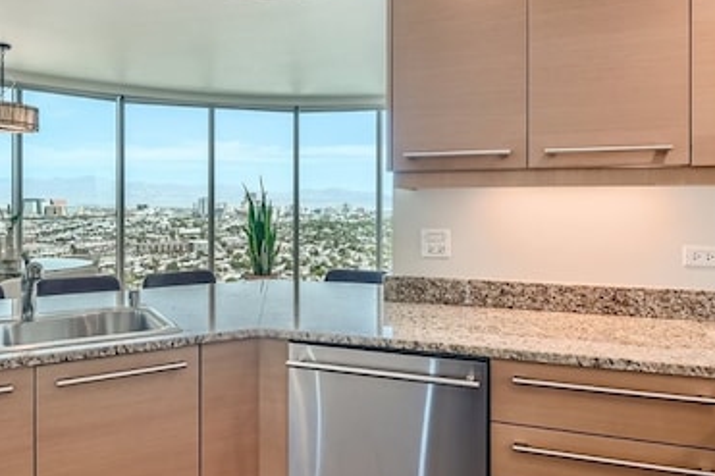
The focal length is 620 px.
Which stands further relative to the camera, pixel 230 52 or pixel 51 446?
pixel 230 52

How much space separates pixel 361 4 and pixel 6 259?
124 inches

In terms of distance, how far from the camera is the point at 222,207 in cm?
673

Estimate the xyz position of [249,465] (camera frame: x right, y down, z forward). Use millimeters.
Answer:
(-362, 749, 2077)

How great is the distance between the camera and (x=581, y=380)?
171 centimetres

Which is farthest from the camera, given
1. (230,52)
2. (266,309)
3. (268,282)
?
(230,52)

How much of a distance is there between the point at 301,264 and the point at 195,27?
3.41m

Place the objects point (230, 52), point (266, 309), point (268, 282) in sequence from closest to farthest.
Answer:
1. point (266, 309)
2. point (268, 282)
3. point (230, 52)

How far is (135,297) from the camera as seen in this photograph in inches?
101

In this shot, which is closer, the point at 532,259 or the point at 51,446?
the point at 51,446

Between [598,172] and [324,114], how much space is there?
16.7ft

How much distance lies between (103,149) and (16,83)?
98 cm

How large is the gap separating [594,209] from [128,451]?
1.79 meters

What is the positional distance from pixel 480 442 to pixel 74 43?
162 inches

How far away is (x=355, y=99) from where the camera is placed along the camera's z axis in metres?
6.69

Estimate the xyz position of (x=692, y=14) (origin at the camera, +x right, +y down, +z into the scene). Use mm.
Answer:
(1017, -684, 1882)

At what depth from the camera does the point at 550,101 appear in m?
2.04

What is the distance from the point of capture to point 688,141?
75.1 inches

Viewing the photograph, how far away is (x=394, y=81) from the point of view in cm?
223

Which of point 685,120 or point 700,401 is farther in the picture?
point 685,120

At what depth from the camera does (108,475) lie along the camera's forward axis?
1.81m

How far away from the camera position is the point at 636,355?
1696 mm

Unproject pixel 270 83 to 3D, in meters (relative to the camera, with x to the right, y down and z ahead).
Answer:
(-0.86, -1.52, 5.94)
